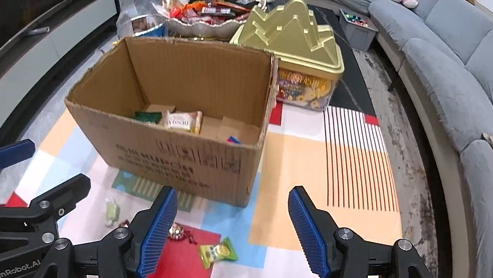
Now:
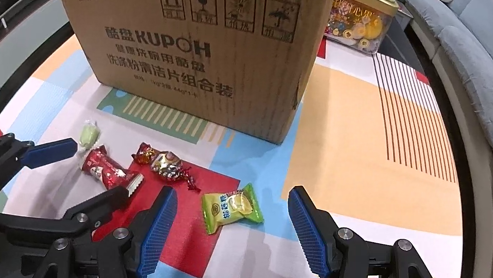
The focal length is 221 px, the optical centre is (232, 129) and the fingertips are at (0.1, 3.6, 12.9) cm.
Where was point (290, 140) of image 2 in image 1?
[252, 202]
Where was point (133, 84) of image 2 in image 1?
[135, 167]
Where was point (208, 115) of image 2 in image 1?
[194, 190]
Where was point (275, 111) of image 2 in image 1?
[239, 184]
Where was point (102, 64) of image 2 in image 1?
[108, 152]
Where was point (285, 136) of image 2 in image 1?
[248, 200]
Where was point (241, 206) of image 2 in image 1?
[223, 251]
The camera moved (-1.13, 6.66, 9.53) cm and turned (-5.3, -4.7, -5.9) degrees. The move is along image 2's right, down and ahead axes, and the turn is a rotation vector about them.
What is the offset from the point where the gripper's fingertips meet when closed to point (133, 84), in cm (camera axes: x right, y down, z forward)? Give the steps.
Same point in image 1: (135, 167)
Lens distortion: too large to triangulate
Depth by eye ≈ 20.8 cm
Right of the camera ≈ -10.2 cm
Down from the camera ≈ -4.6 cm
Offset = (right, down, depth) - fingertips = (-10.2, -4.6, 20.8) - (0.1, 3.6, 12.9) = (-10.3, -8.2, 7.9) cm
Between the fingers? no
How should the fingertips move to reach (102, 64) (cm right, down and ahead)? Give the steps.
Same point in image 1: (108, 152)
Lens distortion: too large to triangulate
Depth by eye ≈ 20.0 cm
Right of the camera ≈ -14.1 cm
Down from the camera ≈ -7.0 cm
Offset = (right, down, depth) - fingertips = (-14.1, -7.0, 20.0) - (0.1, 3.6, 12.9) = (-14.2, -10.6, 7.1) cm
Between the fingers? no
